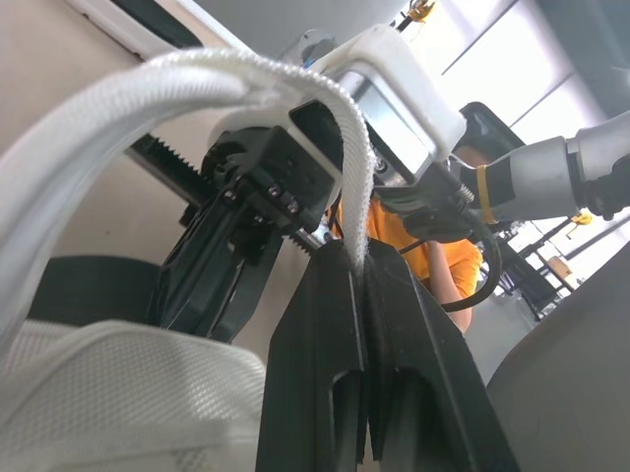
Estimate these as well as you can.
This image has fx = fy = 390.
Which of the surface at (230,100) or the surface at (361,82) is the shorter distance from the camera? surface at (230,100)
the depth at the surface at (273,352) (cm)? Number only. 6.3
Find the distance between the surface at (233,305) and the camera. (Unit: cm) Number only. 12.7
